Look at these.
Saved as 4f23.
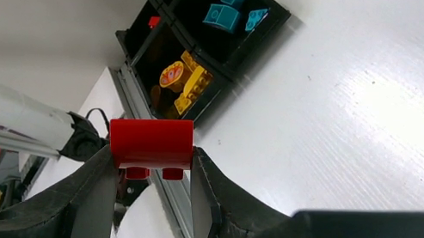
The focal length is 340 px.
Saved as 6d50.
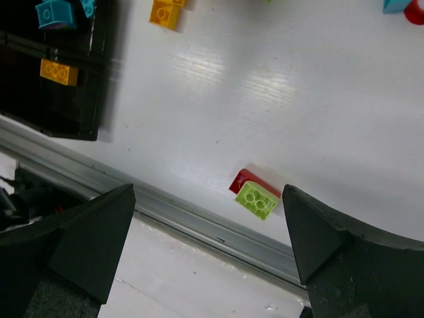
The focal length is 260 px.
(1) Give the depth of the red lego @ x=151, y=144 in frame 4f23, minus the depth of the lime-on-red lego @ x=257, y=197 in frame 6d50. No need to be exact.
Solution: -21 cm
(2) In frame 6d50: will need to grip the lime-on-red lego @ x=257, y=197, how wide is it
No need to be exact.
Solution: about 5 cm
